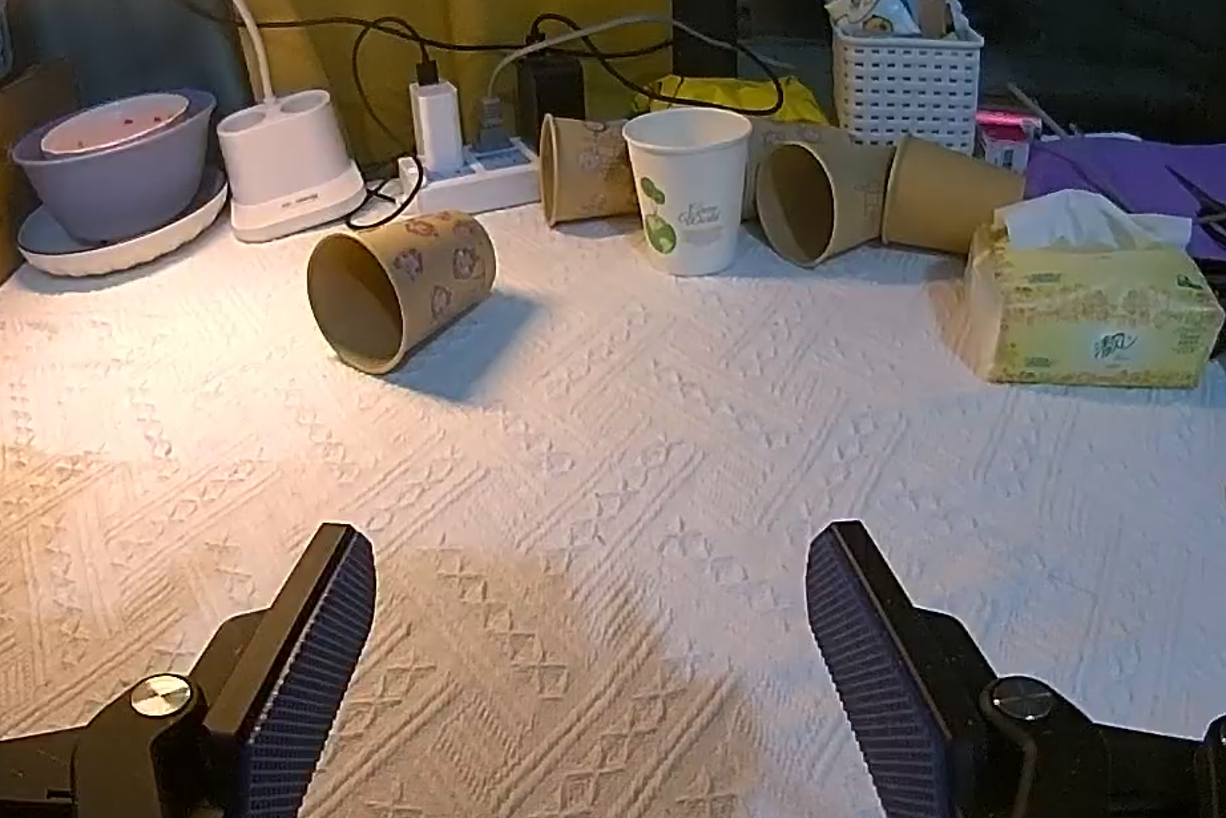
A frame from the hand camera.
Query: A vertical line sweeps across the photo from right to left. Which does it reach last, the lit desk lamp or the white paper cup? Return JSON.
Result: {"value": "the lit desk lamp"}
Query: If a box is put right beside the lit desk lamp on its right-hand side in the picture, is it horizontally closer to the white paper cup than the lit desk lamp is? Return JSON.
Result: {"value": "yes"}
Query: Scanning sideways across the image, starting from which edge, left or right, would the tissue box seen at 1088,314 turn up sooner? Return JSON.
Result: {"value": "right"}
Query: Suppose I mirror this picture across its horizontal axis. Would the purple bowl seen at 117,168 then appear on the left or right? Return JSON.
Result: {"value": "left"}
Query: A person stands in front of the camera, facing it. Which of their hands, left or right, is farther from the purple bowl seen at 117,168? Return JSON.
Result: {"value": "left"}
